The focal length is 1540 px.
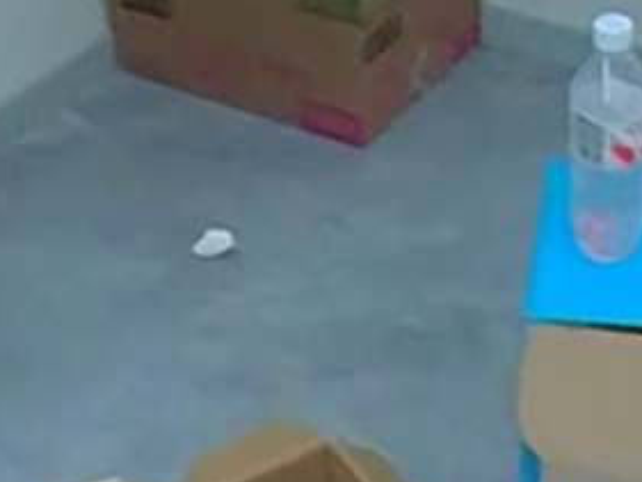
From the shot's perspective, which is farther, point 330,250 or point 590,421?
point 330,250

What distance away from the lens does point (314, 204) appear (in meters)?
1.883

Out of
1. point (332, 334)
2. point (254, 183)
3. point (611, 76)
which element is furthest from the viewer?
point (254, 183)

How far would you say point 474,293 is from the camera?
172.1 centimetres

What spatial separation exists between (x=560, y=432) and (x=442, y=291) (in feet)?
1.822

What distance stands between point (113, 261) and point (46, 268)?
0.260 feet

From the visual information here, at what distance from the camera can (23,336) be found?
72.52 inches

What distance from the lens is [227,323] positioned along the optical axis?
5.880 ft

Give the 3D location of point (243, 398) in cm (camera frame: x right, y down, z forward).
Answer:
(-8.6, 17.6, 171.5)

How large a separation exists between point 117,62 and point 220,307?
385 millimetres

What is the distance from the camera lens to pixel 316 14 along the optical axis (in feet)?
5.887

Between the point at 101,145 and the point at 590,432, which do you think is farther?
the point at 101,145

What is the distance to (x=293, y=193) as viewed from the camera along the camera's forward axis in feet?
6.241

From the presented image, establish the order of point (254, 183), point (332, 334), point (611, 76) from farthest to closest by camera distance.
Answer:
1. point (254, 183)
2. point (332, 334)
3. point (611, 76)

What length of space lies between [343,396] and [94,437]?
30.0cm

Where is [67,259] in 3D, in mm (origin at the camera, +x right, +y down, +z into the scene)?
(-306, 23, 1884)

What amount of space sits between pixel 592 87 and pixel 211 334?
0.763 meters

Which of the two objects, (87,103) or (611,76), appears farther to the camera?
(87,103)

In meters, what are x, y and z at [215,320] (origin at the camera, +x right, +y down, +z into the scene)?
(-0.122, 0.093, 1.801)

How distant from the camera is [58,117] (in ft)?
6.445

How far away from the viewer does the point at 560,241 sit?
47.82 inches

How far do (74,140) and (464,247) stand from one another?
1.750ft

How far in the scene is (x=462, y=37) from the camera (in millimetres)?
1898
